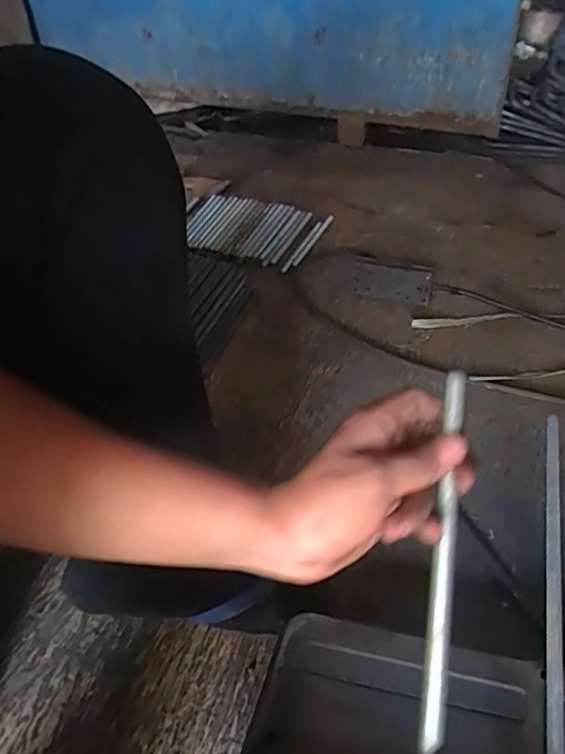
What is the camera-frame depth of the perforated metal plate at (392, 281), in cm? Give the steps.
Edges: (352, 276), (431, 289)
Real size across the line of sight ≈ 13.4 cm
Apparent size = √((431 − 352)² + (289 − 276)²) = 80 px
Focal length ≈ 560 px
Depth = focal length × real size ÷ apparent size = 560 × 13.4 ÷ 80 = 93.8 cm
